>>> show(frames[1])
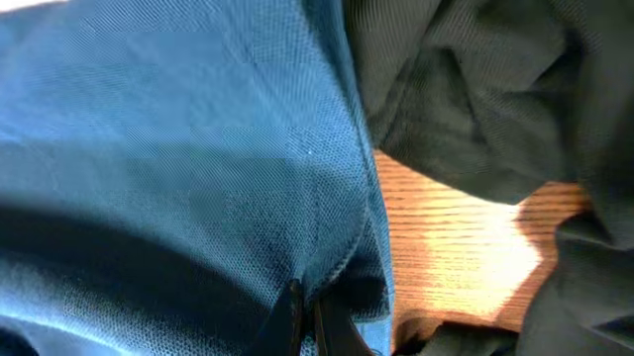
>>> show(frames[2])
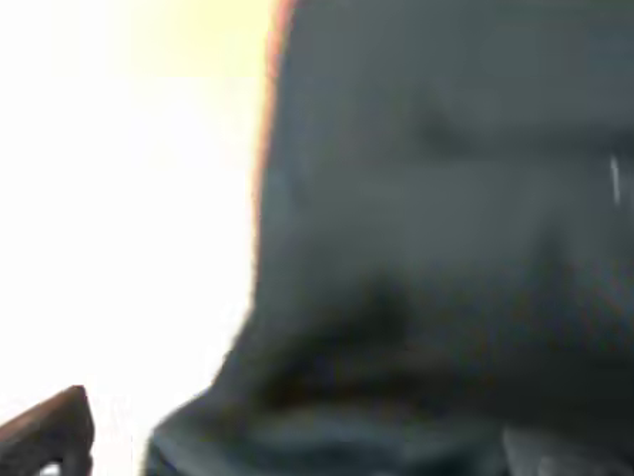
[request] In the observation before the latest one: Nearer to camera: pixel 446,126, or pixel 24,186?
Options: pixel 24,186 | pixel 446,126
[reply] pixel 446,126
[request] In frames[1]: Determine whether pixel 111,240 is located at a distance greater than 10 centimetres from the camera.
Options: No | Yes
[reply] Yes
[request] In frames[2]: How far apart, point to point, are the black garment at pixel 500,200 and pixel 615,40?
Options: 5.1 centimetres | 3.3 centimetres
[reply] 5.1 centimetres
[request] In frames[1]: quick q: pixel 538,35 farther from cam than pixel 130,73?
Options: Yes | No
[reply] No
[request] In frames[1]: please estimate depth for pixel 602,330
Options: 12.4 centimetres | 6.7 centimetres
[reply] 12.4 centimetres
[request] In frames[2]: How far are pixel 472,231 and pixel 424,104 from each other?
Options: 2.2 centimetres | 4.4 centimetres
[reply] 4.4 centimetres
